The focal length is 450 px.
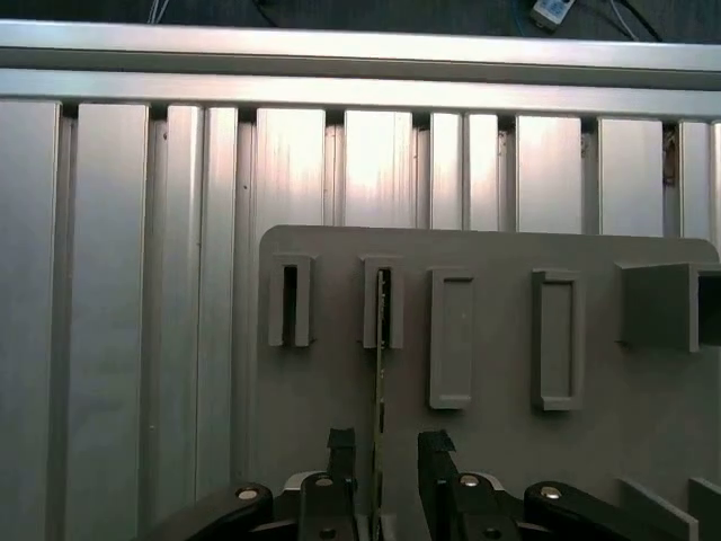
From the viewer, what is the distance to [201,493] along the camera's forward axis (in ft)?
0.640

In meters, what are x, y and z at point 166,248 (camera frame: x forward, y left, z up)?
(0.199, 0.086, 0.013)

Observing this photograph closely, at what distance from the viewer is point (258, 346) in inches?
7.57

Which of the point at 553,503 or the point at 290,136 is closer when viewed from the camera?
the point at 553,503

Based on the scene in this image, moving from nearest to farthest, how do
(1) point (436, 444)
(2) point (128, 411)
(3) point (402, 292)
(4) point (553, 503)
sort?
(4) point (553, 503), (1) point (436, 444), (3) point (402, 292), (2) point (128, 411)

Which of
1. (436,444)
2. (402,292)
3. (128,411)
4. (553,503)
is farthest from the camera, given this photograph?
(128,411)

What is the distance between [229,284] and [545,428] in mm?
153

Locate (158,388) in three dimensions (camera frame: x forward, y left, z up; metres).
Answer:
(0.196, 0.089, -0.049)

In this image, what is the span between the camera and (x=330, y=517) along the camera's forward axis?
0.097 metres

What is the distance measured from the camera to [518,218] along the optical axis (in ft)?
0.669

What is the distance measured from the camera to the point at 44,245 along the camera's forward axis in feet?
0.647

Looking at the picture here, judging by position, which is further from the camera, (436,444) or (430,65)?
(430,65)

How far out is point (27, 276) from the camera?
7.72 inches

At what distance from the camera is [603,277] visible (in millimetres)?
197

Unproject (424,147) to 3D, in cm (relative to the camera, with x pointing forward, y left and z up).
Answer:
(20.7, -3.0, 6.0)

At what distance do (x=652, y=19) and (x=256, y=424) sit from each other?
137.1 centimetres

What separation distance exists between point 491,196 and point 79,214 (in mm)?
186

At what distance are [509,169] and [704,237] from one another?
98mm

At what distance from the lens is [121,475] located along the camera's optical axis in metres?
0.193

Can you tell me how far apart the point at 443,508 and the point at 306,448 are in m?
0.082

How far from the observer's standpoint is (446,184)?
20.4 centimetres

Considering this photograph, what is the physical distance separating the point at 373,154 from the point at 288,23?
39.87 inches
